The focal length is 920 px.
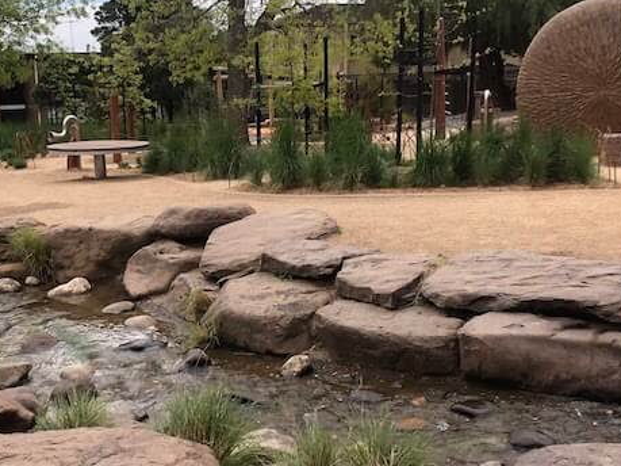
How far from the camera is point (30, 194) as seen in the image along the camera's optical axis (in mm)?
11185

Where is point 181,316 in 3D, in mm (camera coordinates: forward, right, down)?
(6682, -943, 611)

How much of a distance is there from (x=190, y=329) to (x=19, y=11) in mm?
15530

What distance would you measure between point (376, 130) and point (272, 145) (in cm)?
841

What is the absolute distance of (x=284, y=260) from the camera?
6383 millimetres

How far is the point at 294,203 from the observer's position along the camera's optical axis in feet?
28.8

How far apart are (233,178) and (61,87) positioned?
1368 centimetres

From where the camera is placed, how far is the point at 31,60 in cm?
2237

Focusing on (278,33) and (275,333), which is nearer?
(275,333)

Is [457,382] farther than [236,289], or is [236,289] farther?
[236,289]

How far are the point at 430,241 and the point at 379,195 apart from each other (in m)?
2.54

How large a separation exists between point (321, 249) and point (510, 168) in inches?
142

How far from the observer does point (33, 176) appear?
13884 mm

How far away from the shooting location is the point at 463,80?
27729mm

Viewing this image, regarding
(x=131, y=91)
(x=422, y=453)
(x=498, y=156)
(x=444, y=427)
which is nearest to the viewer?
(x=422, y=453)

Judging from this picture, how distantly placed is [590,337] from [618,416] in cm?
46

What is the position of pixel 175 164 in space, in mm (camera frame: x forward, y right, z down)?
(13061, -1929, -969)

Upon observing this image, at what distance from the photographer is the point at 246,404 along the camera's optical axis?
16.0 ft

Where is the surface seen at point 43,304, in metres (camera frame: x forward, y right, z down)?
(7.33, -2.16, 0.57)

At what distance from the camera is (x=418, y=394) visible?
4919 millimetres

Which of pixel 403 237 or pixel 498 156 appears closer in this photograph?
pixel 403 237

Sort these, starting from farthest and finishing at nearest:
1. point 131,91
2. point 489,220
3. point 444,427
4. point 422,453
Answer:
point 131,91 → point 489,220 → point 444,427 → point 422,453

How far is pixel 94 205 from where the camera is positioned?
982 cm
